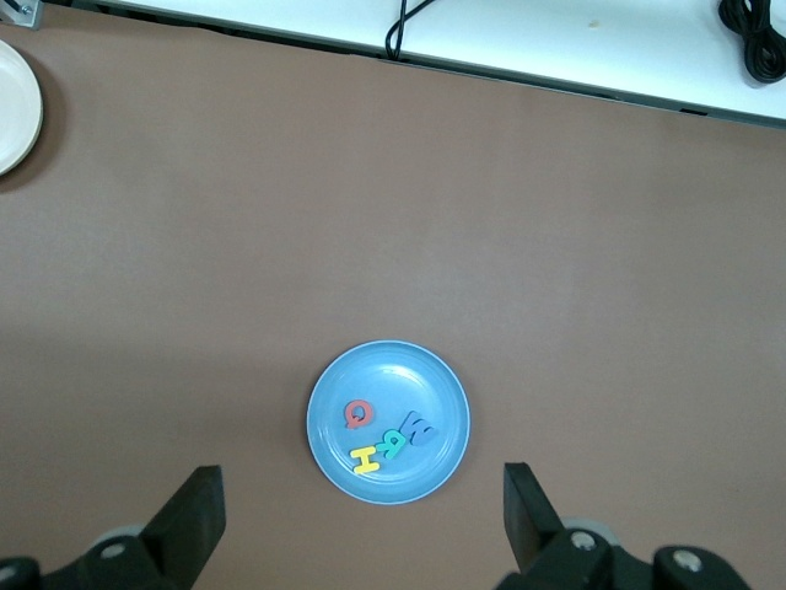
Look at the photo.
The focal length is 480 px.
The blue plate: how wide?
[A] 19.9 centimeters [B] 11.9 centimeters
A
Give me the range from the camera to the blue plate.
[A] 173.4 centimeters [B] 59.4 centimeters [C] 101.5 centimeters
B
